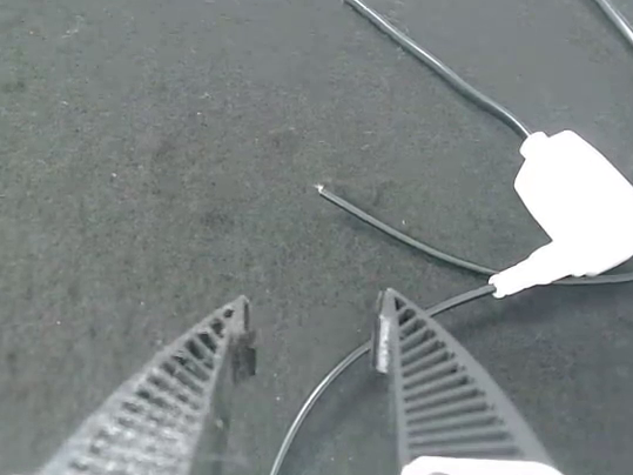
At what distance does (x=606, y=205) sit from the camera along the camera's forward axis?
0.187 metres

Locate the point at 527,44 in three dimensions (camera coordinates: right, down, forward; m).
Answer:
(0.100, -0.092, 0.258)

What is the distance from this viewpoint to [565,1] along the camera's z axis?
0.888 feet

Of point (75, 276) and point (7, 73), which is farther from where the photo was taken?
point (7, 73)

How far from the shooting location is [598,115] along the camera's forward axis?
0.236 meters

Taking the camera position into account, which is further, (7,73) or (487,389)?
(7,73)

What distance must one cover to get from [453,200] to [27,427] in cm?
17.7

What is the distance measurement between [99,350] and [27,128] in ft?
0.387

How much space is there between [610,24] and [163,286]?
241mm

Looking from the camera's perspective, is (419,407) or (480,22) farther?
(480,22)

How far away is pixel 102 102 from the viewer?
0.249 meters

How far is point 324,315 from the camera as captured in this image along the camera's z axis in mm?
194

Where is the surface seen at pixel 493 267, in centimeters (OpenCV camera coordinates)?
(6.7, 1.1, 20.3)

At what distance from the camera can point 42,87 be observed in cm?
25.6

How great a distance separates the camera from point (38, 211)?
0.725 ft

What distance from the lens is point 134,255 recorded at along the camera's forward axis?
209 millimetres

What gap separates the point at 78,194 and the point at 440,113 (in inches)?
6.34
